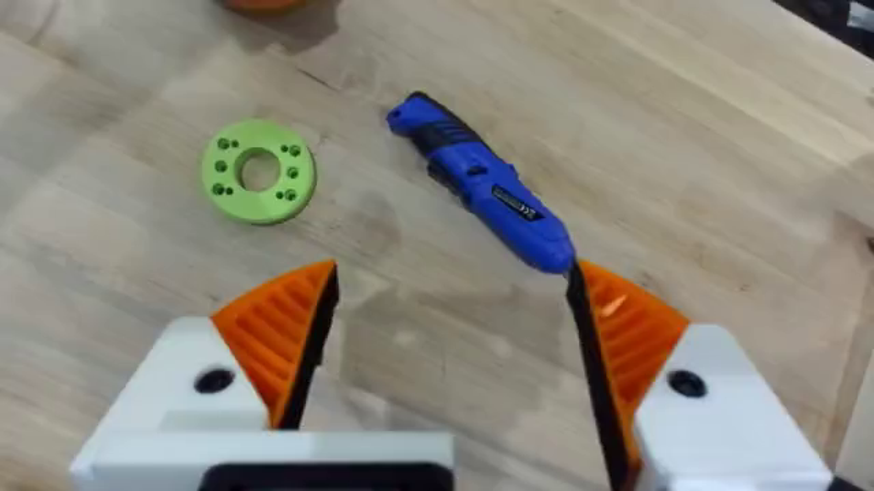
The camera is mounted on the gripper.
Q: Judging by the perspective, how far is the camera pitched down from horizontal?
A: Approximately 80°
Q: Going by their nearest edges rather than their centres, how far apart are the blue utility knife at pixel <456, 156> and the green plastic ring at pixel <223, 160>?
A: Approximately 7.0 cm
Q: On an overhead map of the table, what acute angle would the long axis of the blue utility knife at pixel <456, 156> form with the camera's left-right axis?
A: Approximately 43°
